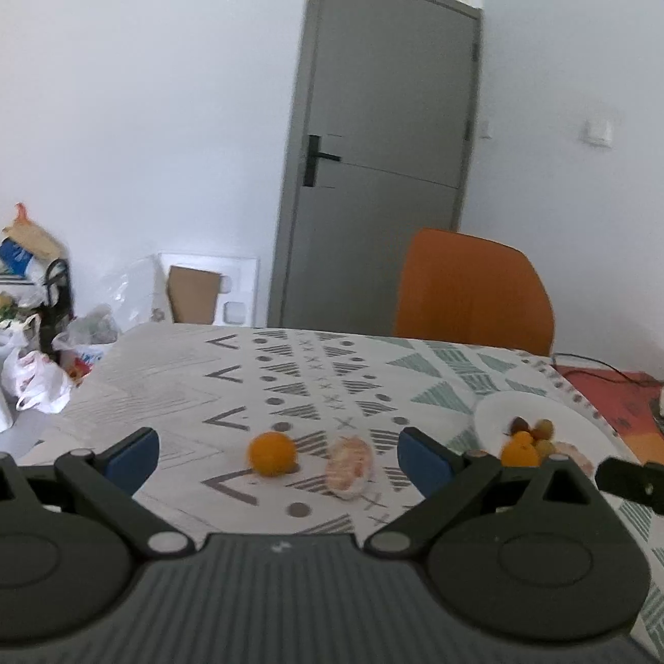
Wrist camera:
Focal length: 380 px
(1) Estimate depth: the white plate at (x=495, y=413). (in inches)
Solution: ~14.5 inches
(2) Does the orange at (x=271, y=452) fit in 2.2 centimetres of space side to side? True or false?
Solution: False
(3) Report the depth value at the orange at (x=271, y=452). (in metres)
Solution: ~0.291 metres
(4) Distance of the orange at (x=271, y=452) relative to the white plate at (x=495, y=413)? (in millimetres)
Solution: ~256 millimetres
